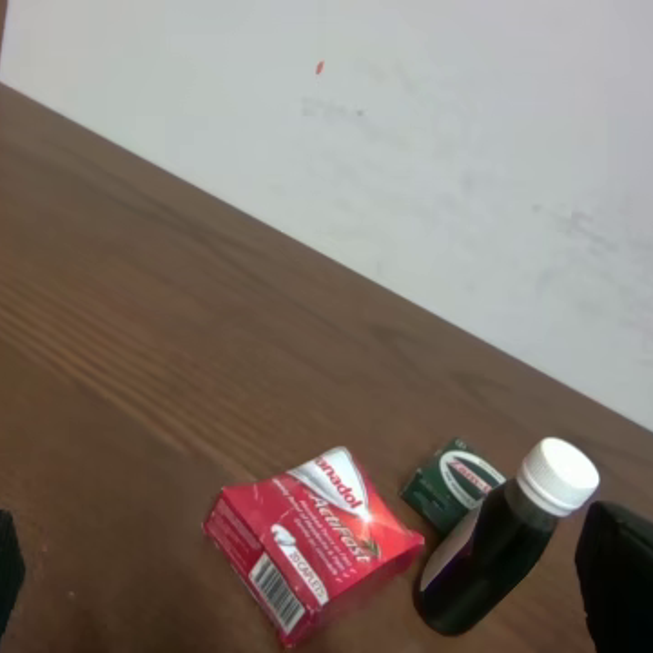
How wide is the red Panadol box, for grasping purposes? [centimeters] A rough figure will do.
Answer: 8
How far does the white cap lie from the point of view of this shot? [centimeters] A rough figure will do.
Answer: 26
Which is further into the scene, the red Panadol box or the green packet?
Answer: green packet
